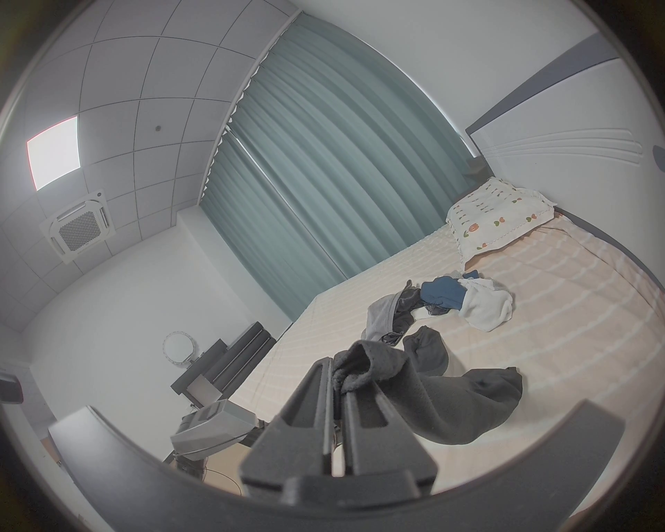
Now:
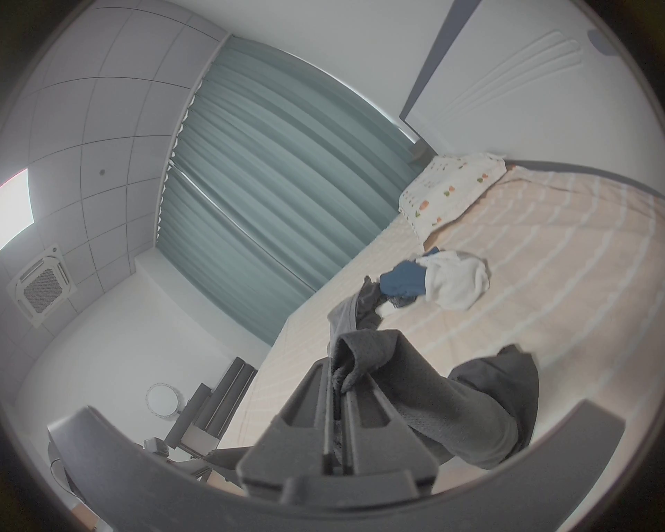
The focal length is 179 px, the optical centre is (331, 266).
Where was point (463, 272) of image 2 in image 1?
[494, 300]
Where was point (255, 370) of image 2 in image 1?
[272, 337]
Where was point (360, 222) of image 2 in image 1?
[405, 221]
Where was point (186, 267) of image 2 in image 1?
[226, 229]
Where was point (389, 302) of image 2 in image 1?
[424, 308]
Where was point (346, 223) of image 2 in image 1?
[391, 220]
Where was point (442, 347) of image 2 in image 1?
[462, 356]
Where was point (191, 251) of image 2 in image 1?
[233, 215]
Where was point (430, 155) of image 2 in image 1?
[487, 174]
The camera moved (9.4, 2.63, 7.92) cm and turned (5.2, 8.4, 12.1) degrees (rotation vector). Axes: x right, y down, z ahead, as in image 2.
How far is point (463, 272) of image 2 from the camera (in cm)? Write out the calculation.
Match in image 1: (494, 300)
Lens distortion: too large to triangulate
Depth by eye ≈ 32.0 cm
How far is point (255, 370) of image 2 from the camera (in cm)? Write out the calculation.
Match in image 1: (272, 337)
Lens distortion: too large to triangulate
Depth by eye ≈ 245.1 cm
